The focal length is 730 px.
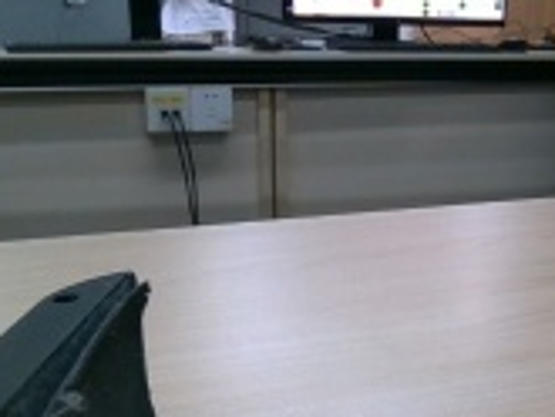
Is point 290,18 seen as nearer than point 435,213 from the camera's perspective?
No

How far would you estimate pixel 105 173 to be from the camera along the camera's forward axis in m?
1.380

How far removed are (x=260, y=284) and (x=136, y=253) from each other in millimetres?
98

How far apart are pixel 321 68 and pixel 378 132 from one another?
18.9 centimetres

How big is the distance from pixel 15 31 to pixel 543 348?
2879 millimetres

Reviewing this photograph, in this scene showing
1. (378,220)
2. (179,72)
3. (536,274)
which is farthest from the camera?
(179,72)

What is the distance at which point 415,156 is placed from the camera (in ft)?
4.848

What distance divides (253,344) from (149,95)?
1.089 metres

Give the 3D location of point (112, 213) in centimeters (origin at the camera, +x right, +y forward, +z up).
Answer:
(-30.3, 140.3, -1.2)

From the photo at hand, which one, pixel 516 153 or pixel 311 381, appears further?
pixel 516 153

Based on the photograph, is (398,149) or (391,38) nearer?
(398,149)

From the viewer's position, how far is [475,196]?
4.946ft

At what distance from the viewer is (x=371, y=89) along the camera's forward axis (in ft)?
4.717

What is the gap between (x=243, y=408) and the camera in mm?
271

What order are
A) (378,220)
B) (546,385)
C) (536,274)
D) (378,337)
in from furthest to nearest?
(378,220)
(536,274)
(378,337)
(546,385)

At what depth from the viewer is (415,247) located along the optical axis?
0.470 metres

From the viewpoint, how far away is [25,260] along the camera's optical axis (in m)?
0.459

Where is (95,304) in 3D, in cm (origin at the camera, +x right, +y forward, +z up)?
(-2.0, 8.3, -1.1)

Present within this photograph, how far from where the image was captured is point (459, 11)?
5.687 ft

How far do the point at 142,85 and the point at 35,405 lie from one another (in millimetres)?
1296

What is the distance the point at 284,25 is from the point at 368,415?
162.3 cm

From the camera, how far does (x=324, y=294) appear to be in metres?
0.390

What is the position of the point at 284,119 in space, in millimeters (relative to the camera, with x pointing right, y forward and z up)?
(17, 1431, 170)
